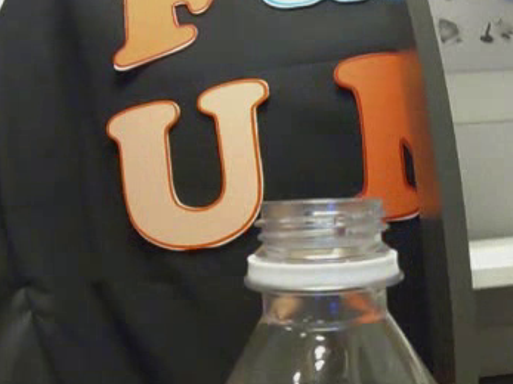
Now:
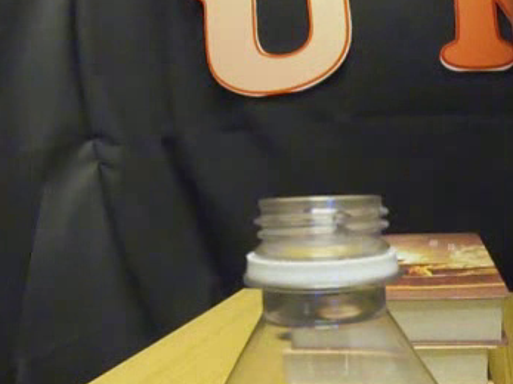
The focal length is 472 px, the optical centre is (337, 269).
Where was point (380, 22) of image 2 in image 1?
[290, 172]
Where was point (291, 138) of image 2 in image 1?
[213, 292]
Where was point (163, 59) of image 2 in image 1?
[84, 202]
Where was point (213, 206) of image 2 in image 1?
[149, 356]
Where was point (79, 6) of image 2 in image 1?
out of view
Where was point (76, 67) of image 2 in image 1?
[0, 209]
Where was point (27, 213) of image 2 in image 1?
out of view
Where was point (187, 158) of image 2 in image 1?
[116, 306]
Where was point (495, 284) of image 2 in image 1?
out of view
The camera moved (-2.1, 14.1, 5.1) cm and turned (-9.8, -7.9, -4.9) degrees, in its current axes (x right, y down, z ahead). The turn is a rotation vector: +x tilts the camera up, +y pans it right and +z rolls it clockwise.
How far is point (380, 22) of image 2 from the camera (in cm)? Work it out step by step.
In image 1: (290, 172)
Lens distortion: too large to triangulate
Depth by eye ≈ 66.7 cm
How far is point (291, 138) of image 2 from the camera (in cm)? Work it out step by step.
In image 1: (213, 292)
Lens distortion: too large to triangulate
Depth by eye ≈ 78.3 cm
